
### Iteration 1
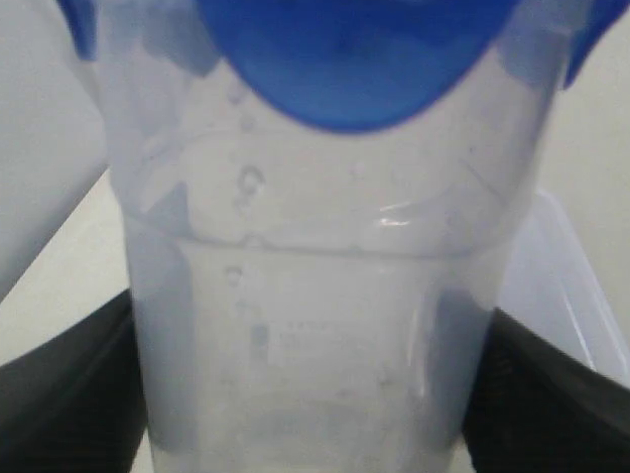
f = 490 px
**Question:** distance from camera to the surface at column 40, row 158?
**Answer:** Estimated at 57.0 cm.


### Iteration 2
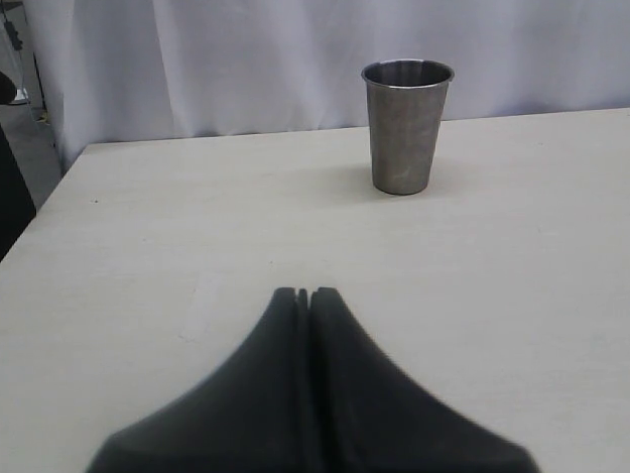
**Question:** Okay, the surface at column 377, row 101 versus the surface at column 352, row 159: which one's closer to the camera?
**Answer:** I'd say the surface at column 377, row 101.

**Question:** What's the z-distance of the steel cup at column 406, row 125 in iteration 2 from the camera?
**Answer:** It's roughly 47.0 cm from the lens.

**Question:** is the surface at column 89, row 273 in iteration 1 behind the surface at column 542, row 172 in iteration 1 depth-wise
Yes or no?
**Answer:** Yes.

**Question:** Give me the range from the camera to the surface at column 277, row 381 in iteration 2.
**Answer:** It's about 7.5 cm away.

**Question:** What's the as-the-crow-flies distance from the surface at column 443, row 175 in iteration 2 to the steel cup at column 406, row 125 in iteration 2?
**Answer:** approx 10.7 cm

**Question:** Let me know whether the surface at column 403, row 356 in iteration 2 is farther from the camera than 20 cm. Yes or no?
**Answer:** Yes.

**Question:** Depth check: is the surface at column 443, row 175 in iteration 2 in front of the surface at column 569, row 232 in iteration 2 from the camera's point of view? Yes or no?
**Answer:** No.

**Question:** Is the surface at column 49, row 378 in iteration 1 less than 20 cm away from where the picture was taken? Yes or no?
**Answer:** Yes.

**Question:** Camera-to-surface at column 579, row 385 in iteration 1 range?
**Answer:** It's about 7.8 cm away.

